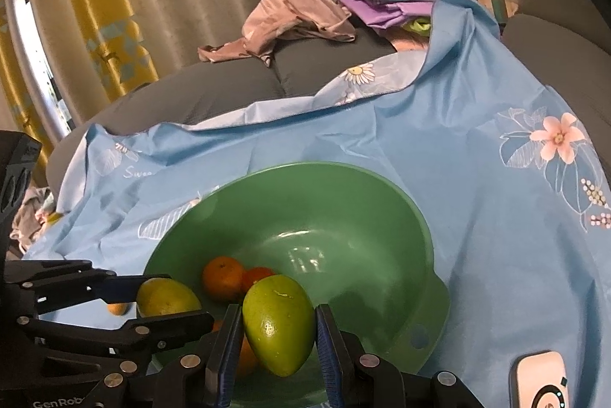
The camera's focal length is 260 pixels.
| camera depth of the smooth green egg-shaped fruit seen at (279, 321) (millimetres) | 99 |
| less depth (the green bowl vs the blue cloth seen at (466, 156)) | green bowl |
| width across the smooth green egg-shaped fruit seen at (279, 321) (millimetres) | 30 |
